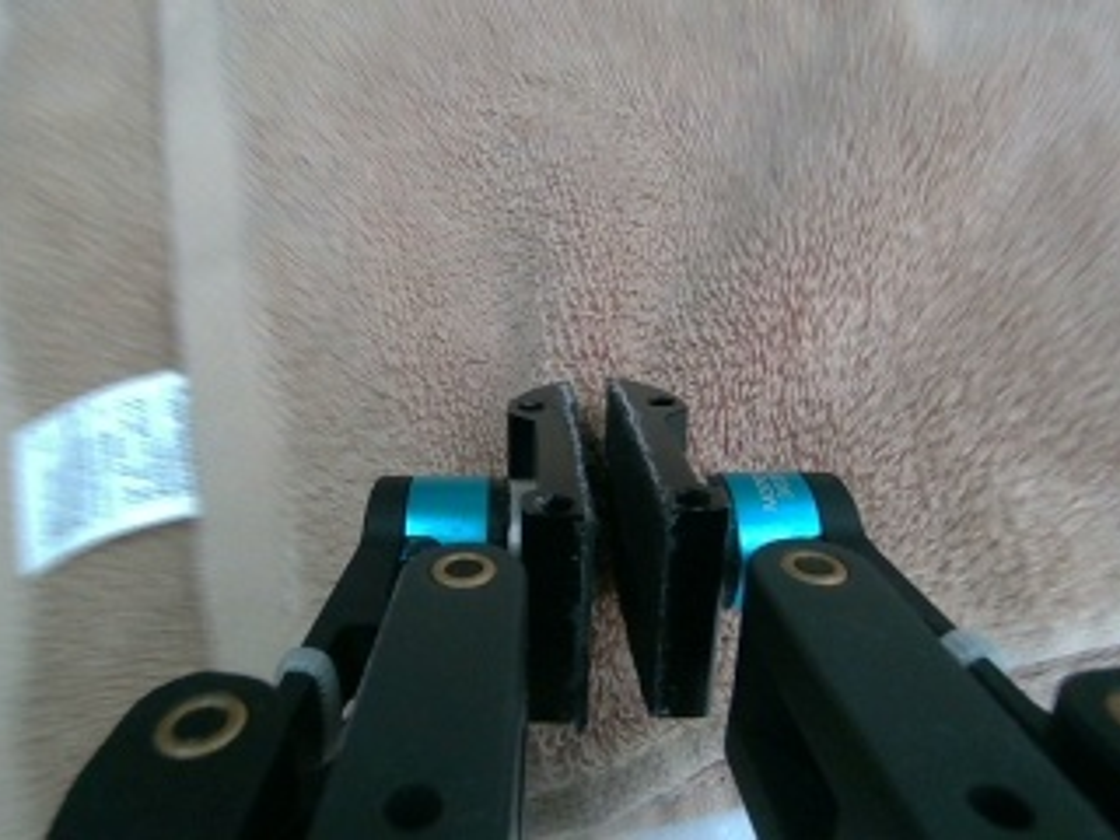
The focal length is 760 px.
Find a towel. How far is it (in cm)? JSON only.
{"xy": [855, 264], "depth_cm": 16.5}
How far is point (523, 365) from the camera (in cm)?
16.2
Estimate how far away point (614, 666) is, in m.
0.112
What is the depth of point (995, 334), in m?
0.156
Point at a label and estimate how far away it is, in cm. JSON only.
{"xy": [103, 463], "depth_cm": 15.0}
